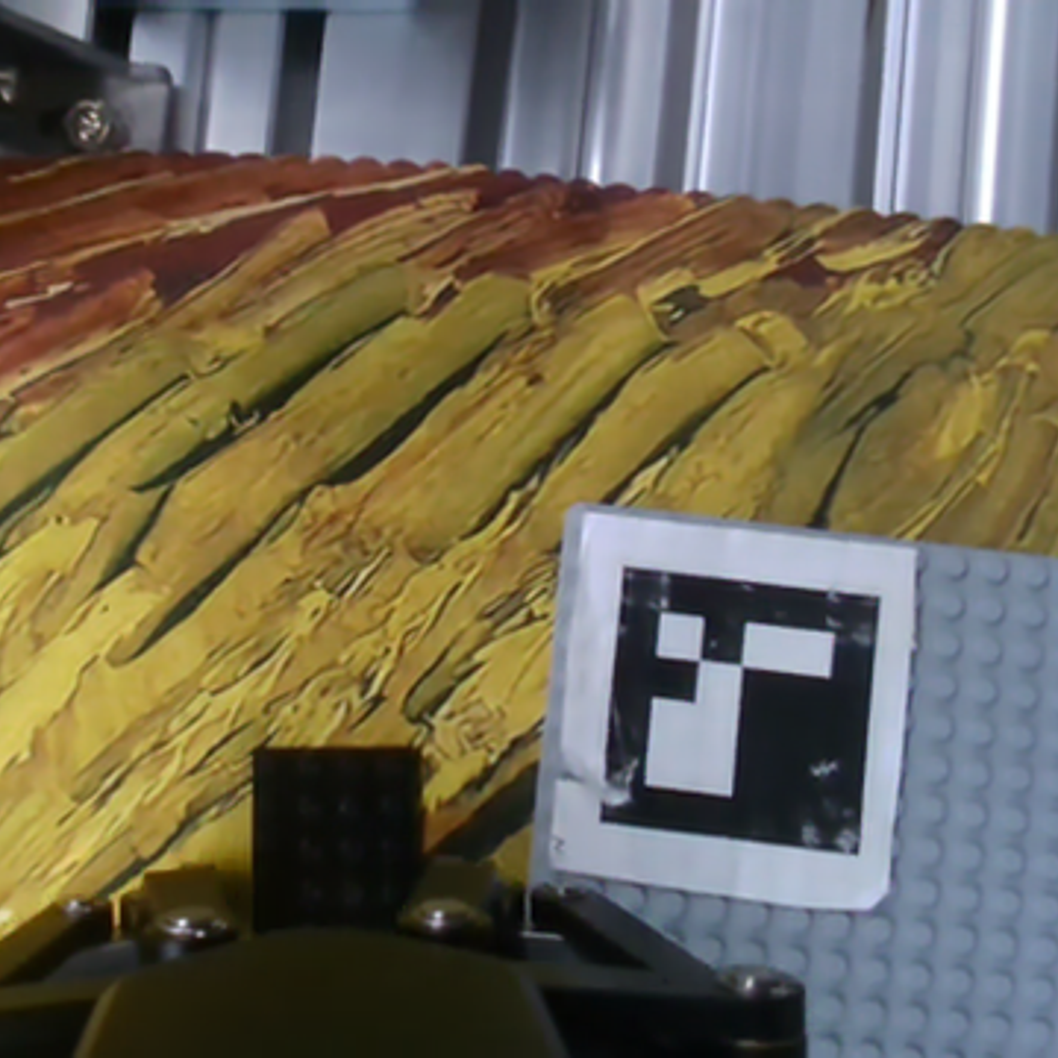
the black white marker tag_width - 6.8 cm
